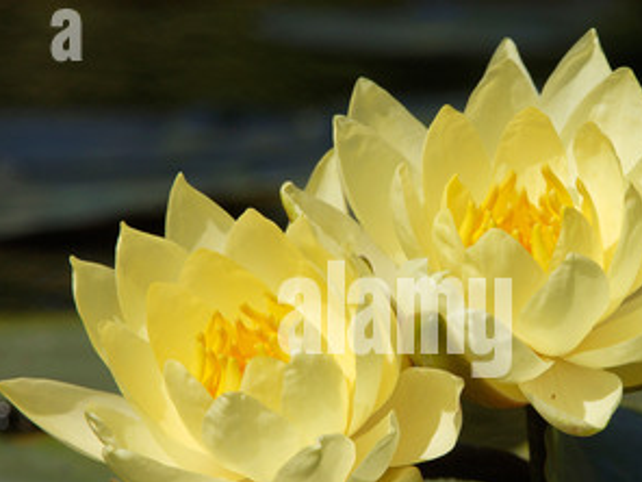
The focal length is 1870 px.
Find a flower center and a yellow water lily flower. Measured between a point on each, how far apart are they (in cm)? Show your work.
Flower center: at (521, 213), depth ≈ 51.2 cm
Yellow water lily flower: at (556, 226), depth ≈ 50.6 cm
Difference across the image ≈ 1.0 cm
Depth difference = 51.2 − 50.6 = 0.6 cm
Straight-line distance = √(difference across the image² + depth difference²) = √(1.0² + 0.6²) = 1.2 cm
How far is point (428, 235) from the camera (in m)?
0.509
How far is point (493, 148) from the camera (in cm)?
53.2
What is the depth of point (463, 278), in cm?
49.4
